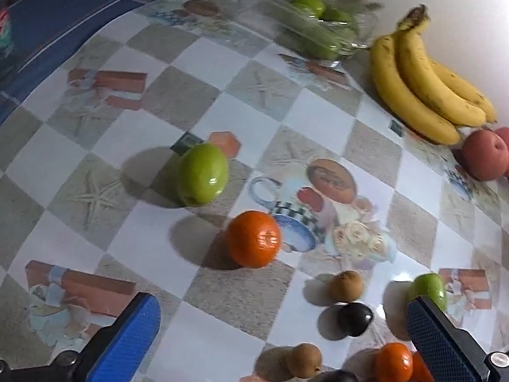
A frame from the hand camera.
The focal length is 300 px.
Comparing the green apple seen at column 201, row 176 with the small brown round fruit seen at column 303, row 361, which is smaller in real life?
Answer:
The small brown round fruit.
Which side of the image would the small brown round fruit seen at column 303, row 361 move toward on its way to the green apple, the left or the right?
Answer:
Left.
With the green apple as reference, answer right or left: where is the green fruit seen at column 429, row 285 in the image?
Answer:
Right.
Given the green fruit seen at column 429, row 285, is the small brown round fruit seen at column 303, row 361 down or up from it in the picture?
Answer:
Down.
